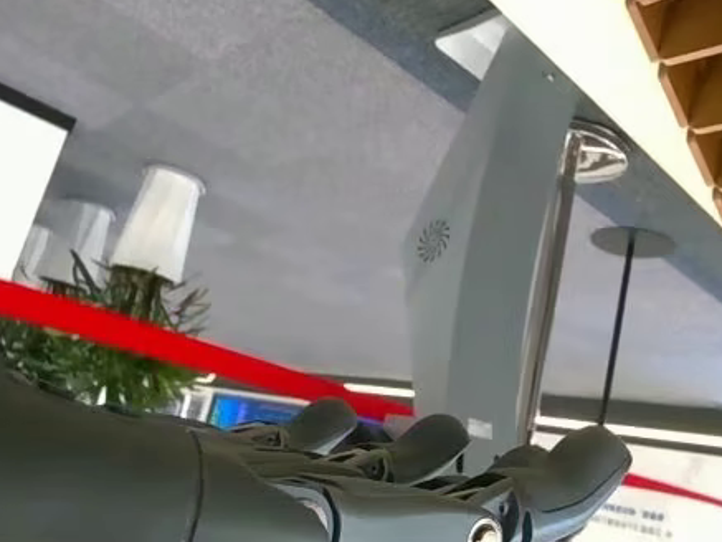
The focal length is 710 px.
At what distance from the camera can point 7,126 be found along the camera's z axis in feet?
8.34

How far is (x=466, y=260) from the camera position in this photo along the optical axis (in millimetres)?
1319

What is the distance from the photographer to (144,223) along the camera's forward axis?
111.92 inches

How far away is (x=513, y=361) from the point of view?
1.36 m

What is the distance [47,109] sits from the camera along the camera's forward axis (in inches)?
103.15

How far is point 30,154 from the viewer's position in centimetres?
258.3
